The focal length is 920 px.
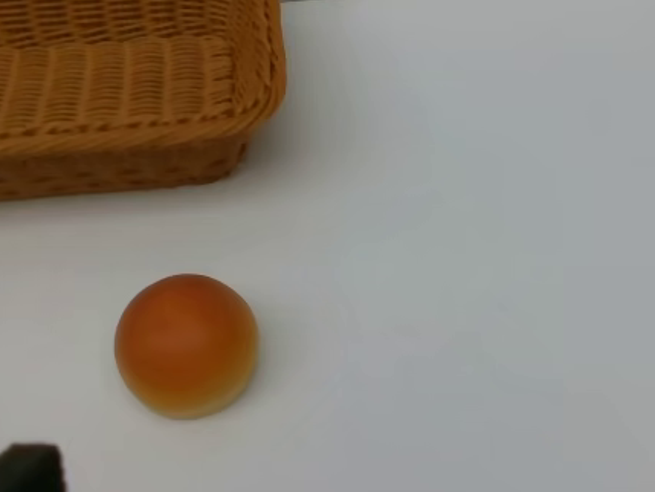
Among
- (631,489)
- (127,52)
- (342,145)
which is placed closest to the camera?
(631,489)

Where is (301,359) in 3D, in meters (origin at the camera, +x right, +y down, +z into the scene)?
(-0.013, 0.057, 0.458)

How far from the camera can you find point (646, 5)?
0.657 m

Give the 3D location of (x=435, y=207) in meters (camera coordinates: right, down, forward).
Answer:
(0.063, -0.022, 0.528)

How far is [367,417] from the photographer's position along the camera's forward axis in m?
0.434

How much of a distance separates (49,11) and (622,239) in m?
0.391

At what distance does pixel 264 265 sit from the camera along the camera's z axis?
50.4cm

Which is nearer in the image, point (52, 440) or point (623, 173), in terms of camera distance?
point (52, 440)

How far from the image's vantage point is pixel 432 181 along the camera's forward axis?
1.780ft

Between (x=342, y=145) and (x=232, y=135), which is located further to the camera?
(x=342, y=145)

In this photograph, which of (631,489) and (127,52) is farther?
(127,52)

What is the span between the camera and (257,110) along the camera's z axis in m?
0.491

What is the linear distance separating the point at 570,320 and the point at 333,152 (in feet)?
0.600

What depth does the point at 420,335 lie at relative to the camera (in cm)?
46.5

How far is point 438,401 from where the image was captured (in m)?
0.438

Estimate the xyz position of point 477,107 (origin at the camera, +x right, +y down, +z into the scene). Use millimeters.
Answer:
(96, -89, 589)

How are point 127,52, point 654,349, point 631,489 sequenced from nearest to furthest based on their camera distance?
point 631,489, point 654,349, point 127,52

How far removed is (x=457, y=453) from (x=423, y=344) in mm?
63

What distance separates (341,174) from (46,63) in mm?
217

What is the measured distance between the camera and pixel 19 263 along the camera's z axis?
514 mm

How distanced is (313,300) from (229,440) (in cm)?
9.1

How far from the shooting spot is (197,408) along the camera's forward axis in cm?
42.5

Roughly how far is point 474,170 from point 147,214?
194 mm
